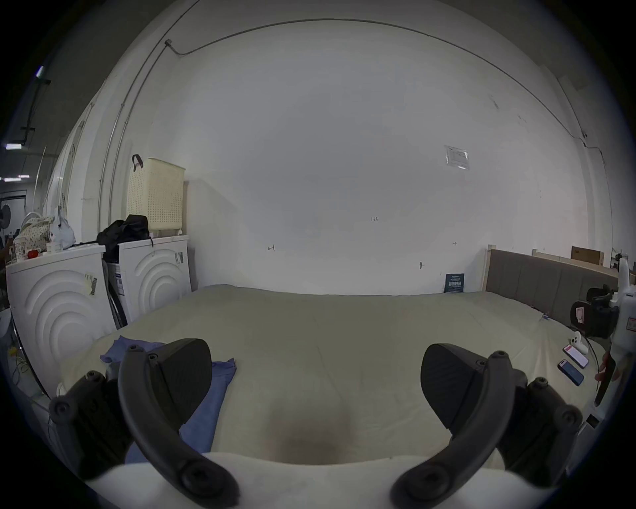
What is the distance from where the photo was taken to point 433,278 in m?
1.124

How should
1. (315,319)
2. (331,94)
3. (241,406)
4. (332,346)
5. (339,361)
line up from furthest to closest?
(331,94), (315,319), (332,346), (339,361), (241,406)

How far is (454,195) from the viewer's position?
1.043 metres

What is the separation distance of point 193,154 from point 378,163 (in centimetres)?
136.4

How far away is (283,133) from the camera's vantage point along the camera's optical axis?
1056mm

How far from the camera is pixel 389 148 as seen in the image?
3.397 ft

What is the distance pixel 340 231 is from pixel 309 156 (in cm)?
51.4

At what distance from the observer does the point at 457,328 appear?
0.599 m

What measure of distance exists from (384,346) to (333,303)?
445 millimetres

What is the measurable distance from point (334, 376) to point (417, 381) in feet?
0.730

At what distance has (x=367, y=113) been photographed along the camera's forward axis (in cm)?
100.7

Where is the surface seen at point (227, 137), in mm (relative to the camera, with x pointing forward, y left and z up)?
(1078, 659, 851)

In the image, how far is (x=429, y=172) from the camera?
3.405ft

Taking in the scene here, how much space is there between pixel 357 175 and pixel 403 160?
1.102 feet

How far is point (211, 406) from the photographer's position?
27.6 cm

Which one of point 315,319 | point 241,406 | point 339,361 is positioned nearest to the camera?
point 241,406

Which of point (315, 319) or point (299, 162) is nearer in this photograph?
point (315, 319)

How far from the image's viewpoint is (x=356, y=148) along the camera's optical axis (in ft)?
3.439

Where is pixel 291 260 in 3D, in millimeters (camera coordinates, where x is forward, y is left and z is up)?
(1164, 165, -35)

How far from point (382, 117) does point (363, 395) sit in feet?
4.791

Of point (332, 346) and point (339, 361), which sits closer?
point (339, 361)

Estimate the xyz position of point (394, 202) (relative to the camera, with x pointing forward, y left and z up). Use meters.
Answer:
(1.082, -0.471, 0.326)
